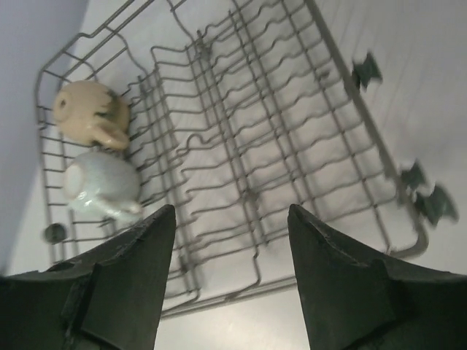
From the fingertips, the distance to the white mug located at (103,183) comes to 29 cm.
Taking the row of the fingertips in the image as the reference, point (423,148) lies above it.
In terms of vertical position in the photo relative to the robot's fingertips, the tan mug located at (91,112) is further up.
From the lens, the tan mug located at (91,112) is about 42 cm away.
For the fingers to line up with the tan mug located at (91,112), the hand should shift 21 cm to the left.
